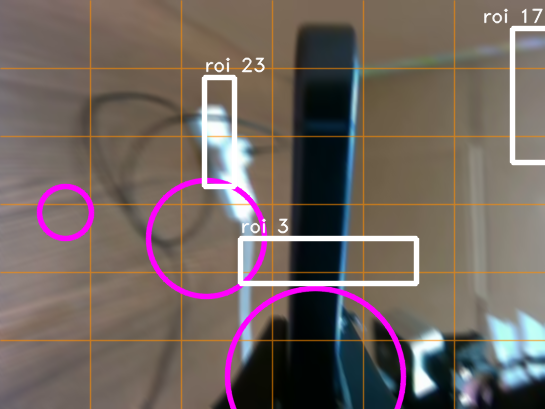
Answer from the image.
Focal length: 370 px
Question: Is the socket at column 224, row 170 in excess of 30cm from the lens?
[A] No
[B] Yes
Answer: [B] Yes

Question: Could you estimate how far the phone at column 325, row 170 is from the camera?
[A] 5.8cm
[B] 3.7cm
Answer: [A] 5.8cm

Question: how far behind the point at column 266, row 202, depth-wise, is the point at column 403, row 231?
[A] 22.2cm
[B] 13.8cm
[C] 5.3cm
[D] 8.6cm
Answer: [B] 13.8cm

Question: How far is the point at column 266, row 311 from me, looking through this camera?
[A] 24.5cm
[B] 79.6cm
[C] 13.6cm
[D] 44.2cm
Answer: [B] 79.6cm

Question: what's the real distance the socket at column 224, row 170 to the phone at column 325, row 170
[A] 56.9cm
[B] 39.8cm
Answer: [A] 56.9cm

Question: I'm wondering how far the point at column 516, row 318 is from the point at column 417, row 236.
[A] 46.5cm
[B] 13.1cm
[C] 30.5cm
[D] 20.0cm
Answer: [C] 30.5cm

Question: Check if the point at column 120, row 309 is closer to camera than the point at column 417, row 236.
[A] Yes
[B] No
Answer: [A] Yes

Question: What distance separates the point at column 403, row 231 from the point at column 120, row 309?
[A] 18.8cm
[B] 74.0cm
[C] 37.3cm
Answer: [B] 74.0cm

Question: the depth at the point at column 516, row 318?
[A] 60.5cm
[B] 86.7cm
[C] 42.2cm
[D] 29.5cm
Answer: [B] 86.7cm

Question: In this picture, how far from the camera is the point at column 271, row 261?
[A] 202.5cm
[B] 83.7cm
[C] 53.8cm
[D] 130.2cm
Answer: [B] 83.7cm

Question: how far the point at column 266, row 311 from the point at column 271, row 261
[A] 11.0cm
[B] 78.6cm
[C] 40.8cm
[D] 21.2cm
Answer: [A] 11.0cm

